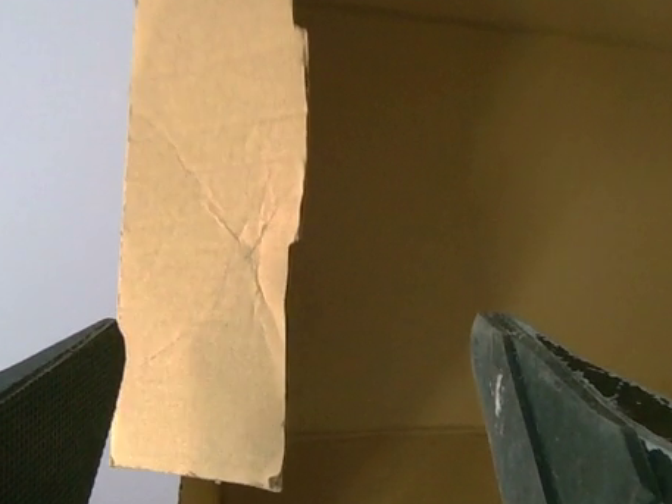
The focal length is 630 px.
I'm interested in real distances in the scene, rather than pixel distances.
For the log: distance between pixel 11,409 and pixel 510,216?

~233 mm

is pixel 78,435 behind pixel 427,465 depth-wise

No

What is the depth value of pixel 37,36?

~384 mm

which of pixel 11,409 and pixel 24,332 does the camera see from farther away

Pixel 24,332

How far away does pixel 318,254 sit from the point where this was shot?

~268 mm

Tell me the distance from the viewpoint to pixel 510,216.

~287 mm

